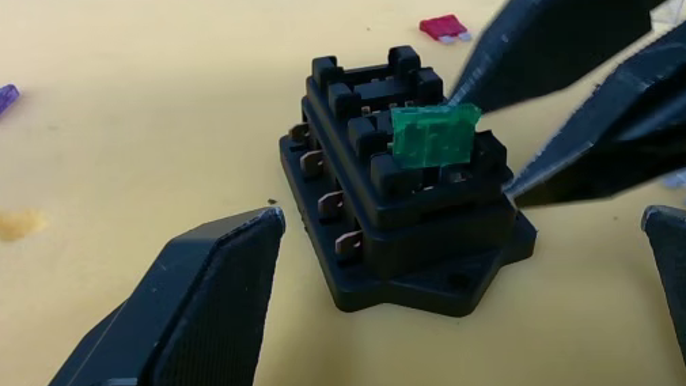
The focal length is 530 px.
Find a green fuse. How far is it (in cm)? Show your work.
Position in the image: (436, 133)
Edges: (392, 138), (474, 134)
Size in the image = sqrt((474 - 392)^2 + (138 - 134)^2) = 82 px
True size: about 1.8 cm
Distance from the camera = focal length * true size / size in the image = 530 * 1.8 / 82 = 11.6 cm
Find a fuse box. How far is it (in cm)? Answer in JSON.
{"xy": [402, 190], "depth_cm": 11.3}
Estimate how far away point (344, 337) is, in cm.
11.7
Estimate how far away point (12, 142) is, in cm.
16.8
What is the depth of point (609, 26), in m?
0.117
